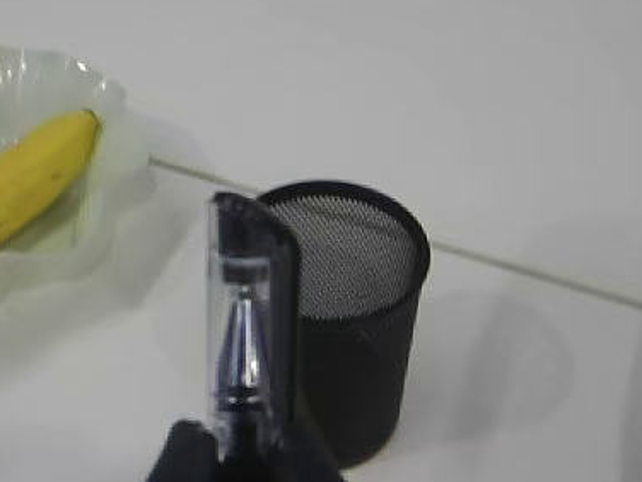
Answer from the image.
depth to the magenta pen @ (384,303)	magenta pen not found
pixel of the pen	(248,330)
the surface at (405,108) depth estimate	59.2 centimeters
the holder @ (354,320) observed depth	31.3 centimeters
